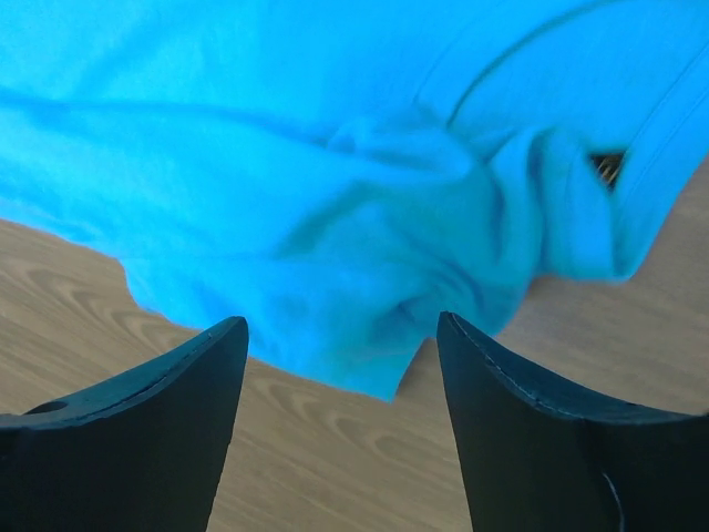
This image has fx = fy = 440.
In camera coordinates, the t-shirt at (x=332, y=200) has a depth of 18.1 centimeters.
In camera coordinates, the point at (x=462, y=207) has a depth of 17.0 centimeters.
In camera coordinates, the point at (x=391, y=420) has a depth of 22.7 centimeters.
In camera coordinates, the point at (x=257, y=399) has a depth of 25.0 centimeters.
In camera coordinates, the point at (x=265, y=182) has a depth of 19.3 centimeters.
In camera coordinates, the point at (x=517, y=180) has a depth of 16.6 centimeters.
